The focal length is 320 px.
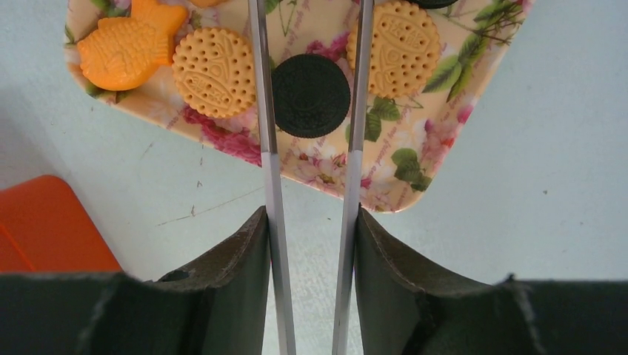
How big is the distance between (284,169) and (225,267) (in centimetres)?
11.0

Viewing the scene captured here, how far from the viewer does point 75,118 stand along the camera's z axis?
0.20 meters

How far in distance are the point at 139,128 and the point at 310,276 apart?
0.15 metres

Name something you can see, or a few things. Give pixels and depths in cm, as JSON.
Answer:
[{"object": "fish-shaped orange biscuit", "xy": [129, 44], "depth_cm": 16.3}, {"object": "golden cookie", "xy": [215, 72], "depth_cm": 17.1}, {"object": "floral tray", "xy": [443, 112], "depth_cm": 18.3}, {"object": "dark cookie", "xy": [311, 97], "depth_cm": 17.2}, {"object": "pale table", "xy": [532, 237], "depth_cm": 21.3}]

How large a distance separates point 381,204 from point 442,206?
0.149 feet

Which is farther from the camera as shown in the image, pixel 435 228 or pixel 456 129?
pixel 435 228

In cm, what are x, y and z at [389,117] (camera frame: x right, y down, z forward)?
(4.2, -3.5, 18.7)

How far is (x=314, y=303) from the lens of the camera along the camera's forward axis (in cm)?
23.5

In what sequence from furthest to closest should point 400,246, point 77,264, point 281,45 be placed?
point 77,264
point 281,45
point 400,246

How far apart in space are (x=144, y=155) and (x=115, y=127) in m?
0.02

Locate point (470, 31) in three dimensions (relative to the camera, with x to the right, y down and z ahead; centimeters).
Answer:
(8.2, -7.8, 16.9)

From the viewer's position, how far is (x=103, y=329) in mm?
32

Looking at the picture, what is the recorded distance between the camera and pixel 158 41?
6.55 inches

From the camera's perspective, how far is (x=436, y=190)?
0.20 metres

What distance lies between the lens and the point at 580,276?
0.22 meters

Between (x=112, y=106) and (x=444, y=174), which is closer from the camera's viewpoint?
(x=112, y=106)

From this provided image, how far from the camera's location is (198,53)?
6.63 inches

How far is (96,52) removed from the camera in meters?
0.16
